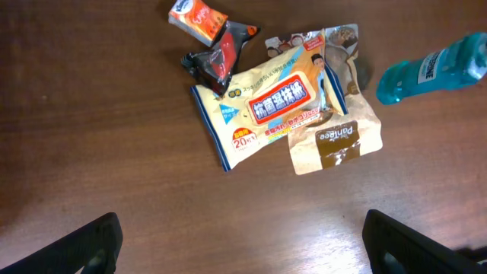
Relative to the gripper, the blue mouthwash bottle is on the right.
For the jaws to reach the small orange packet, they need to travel 6.9 cm to the left, 6.9 cm up and 32.6 cm forward.
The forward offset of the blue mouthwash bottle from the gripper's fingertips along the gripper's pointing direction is 23.4 cm.
